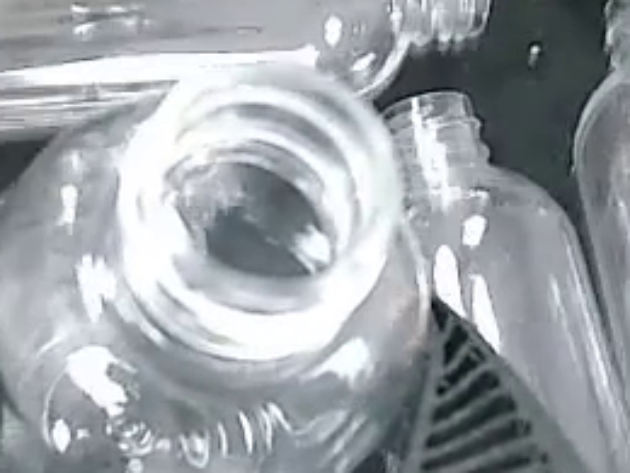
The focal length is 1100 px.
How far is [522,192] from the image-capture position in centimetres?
21.2

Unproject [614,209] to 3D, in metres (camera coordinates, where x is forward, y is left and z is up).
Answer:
(0.222, -0.056, 0.005)

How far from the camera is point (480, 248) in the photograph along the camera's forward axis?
8.06 inches

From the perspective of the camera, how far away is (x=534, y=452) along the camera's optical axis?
11.1cm

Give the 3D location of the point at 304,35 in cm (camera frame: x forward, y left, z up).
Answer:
(21.2, 0.2, 3.9)

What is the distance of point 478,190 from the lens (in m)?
0.210

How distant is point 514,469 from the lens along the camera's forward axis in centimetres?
10.9

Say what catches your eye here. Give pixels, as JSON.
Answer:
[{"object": "clear bottle", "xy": [209, 282]}]

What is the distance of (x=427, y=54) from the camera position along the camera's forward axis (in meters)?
0.244

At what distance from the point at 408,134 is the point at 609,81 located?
0.043m

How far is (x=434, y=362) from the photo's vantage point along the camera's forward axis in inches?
4.89

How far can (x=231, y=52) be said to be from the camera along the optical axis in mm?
209
